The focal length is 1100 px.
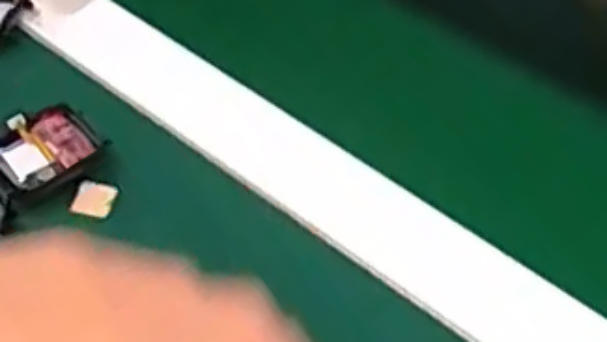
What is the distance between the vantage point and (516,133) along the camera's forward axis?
0.608 m

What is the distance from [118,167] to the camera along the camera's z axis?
1.487 ft

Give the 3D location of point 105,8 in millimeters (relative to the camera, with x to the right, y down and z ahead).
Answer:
(-95, -78, 522)

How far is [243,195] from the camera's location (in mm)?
451

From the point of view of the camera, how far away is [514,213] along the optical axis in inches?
24.82

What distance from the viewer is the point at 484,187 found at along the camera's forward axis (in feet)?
2.077

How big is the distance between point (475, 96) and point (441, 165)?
4.9 centimetres

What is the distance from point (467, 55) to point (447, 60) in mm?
11

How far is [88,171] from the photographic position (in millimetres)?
447

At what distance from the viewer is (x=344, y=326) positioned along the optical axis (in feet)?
1.408

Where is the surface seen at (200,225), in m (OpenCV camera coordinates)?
(-0.042, 0.022, 0.446)

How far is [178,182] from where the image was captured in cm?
45.4

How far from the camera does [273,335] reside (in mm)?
311

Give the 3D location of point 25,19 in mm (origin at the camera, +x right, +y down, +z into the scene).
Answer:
(-131, -71, 507)
